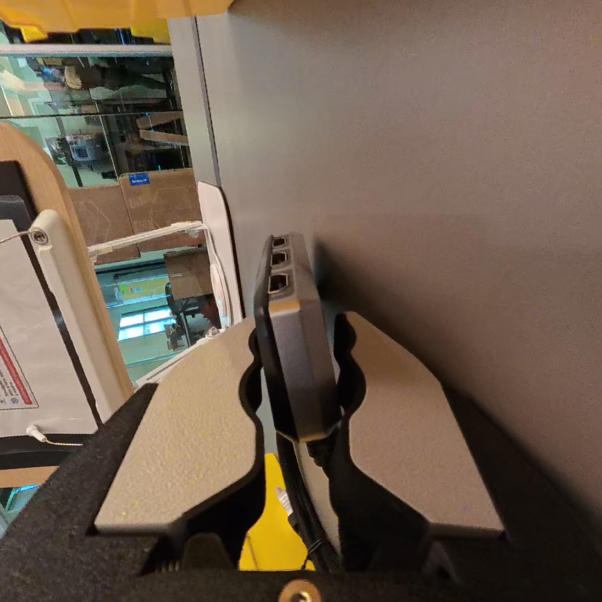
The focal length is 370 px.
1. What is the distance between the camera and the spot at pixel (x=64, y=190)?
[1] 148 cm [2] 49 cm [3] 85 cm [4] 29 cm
4
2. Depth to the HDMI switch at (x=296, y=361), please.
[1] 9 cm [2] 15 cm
1
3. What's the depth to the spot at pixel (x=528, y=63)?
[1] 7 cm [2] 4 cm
1
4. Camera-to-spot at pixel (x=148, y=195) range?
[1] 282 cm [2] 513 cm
1
